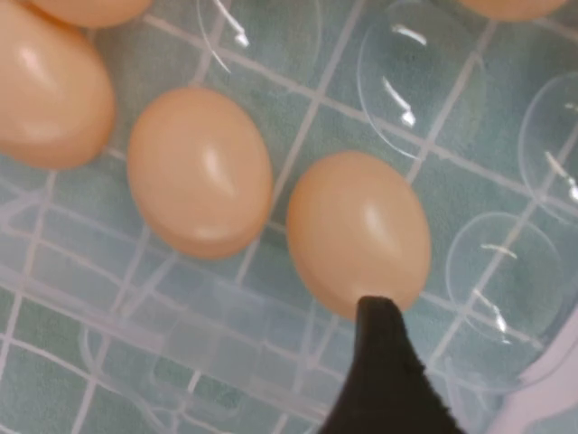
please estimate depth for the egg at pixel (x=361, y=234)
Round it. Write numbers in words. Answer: Sixteen centimetres.
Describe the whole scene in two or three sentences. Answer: Several light brown eggs sit in a clear tray with rounded hollows, some of them empty. The tray rests on a grey-green surface crossed by pale grid lines. A blurry black tip reaches in from the bottom edge, and something pale pink shows at the lower right.
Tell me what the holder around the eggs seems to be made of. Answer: It seems to be made of thin, clear plastic.
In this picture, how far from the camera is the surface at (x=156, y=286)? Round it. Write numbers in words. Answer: Twenty-two centimetres.
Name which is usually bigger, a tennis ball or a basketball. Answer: A basketball.
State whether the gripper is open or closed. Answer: Can't tell from this view.
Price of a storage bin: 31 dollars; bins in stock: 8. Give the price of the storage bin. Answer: The storage bin costs 31 dollars.
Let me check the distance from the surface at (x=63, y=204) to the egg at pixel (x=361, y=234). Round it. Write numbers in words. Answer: Twelve centimetres.
